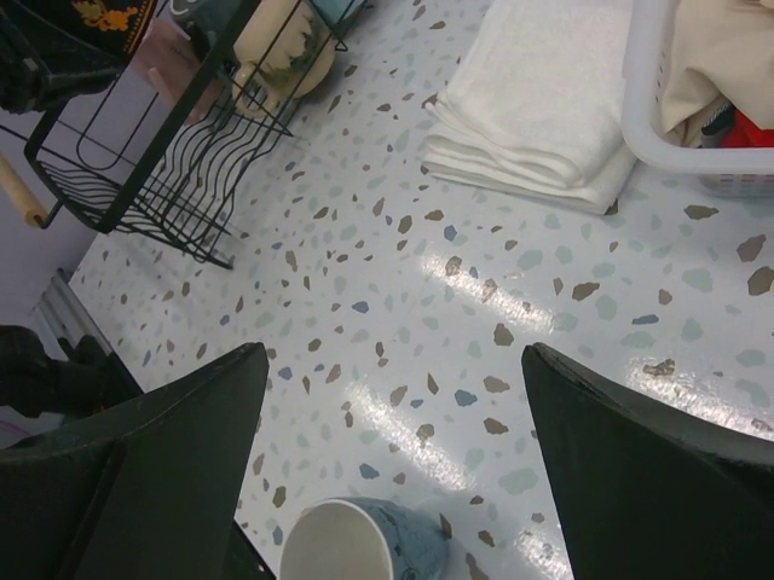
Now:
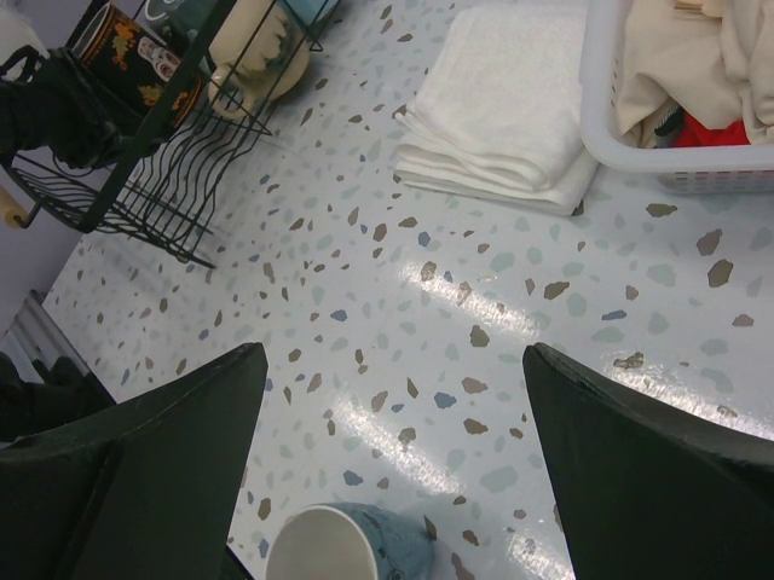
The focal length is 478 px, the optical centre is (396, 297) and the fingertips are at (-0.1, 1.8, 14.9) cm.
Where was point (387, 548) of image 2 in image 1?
[403, 547]
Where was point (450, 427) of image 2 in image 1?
[470, 425]
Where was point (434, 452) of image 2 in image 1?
[452, 450]
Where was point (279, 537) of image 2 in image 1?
[295, 529]
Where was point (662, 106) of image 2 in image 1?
[711, 104]
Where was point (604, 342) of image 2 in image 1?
[633, 347]
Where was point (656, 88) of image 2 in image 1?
[706, 84]
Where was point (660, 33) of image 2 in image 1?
[714, 25]
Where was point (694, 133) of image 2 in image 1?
[745, 133]
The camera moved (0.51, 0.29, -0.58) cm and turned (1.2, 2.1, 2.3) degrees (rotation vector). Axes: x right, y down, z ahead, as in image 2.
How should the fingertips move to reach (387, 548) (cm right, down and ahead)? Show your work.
In image 1: (403, 547)
Lens distortion: small, but the point shifts too little to triangulate reliably
Estimated depth ~ 27.0 cm
Right of the camera ~ -0.5 cm
Down from the camera ~ 14.4 cm
From the fingertips = (right, down, depth) - fingertips = (-0.5, 14.4, 27.0) - (-0.1, 1.8, 14.9) = (-0.4, 12.6, 12.1) cm
If I closed now, would that point be between the fingertips? no
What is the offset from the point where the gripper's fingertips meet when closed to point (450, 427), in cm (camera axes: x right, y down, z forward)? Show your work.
In image 1: (470, 425)
Lens distortion: small
Without the rotation = (470, 425) rotated by (-1.2, -2.1, -2.3) degrees = (458, 432)
Shift in x = 458 - 450 = 8 px, too small to triangulate
Estimated depth ~ 36.7 cm
Right of the camera = (x - centre x) * depth / focal length = (450 - 396) * 36.7 / 478 = 4.1 cm
Down from the camera = (y - centre y) * depth / focal length = (427 - 297) * 36.7 / 478 = 10.0 cm
From the fingertips = (right, down, depth) - fingertips = (4.1, 10.0, 36.7) - (-0.1, 1.8, 14.9) = (4.2, 8.2, 21.8) cm
If I closed now, would that point be between the fingertips? no
